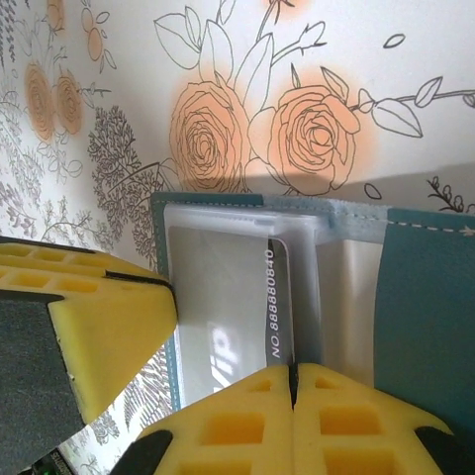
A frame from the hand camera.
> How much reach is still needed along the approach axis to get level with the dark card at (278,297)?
0.2 inches forward.
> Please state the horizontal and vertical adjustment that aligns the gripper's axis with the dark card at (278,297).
0.1 inches left, then 0.8 inches up.
